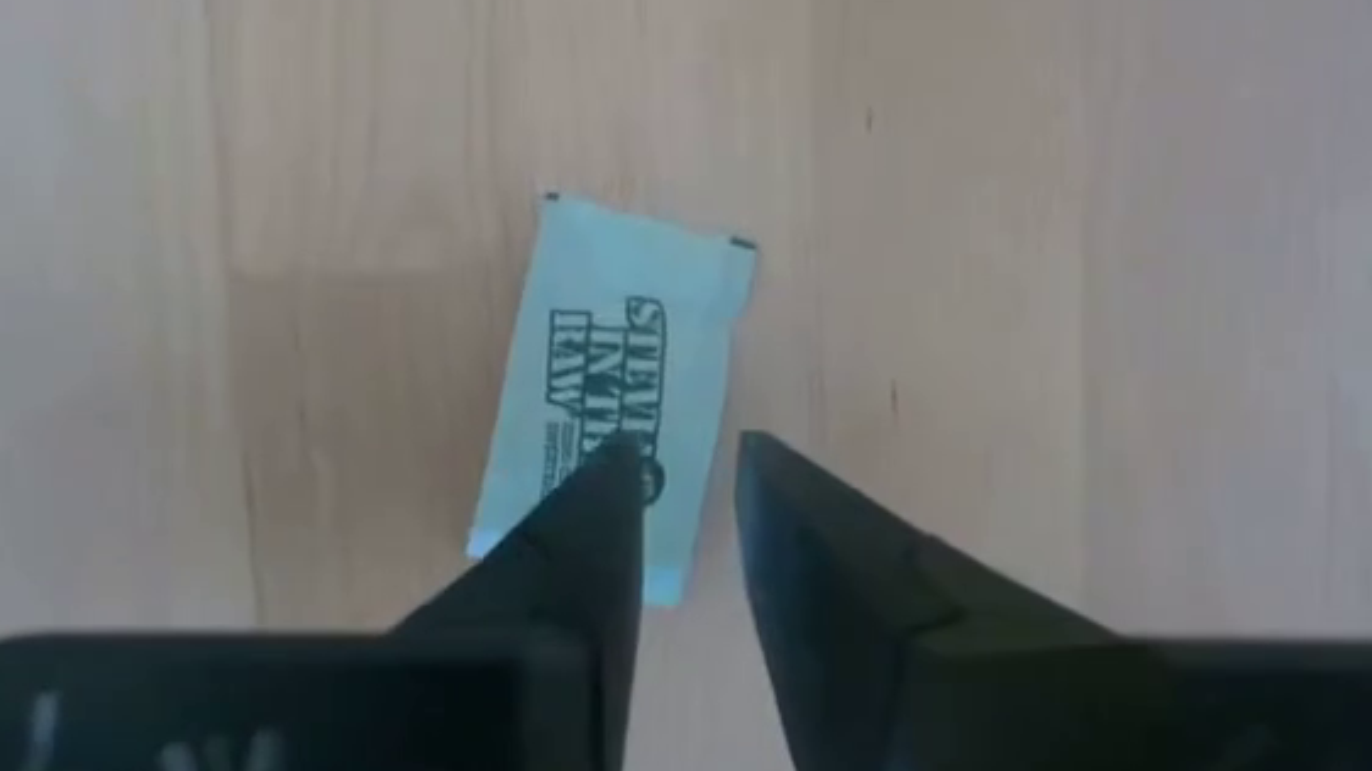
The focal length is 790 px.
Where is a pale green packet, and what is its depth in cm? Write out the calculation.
Position in the image: (635, 281)
Endpoints: (506, 377), (719, 423)
Apparent span = sqrt((719 - 506)**2 + (423 - 377)**2) = 218 px
Real span ~ 3.4 cm
Distance = focal length * real span / apparent span = 790 * 3.4 / 218 = 12.3 cm
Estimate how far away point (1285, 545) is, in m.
0.14
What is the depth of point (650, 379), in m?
0.12
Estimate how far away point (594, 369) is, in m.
0.12
